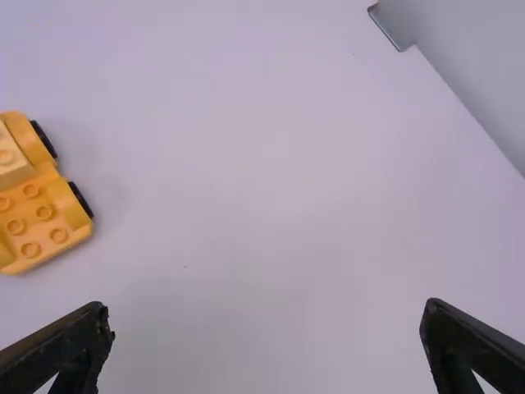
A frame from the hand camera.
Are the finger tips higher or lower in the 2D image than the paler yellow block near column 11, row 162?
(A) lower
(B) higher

A

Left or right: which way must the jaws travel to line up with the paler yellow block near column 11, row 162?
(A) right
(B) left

B

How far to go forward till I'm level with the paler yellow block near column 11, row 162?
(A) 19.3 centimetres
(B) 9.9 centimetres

B

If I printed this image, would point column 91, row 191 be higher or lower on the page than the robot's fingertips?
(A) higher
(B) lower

A

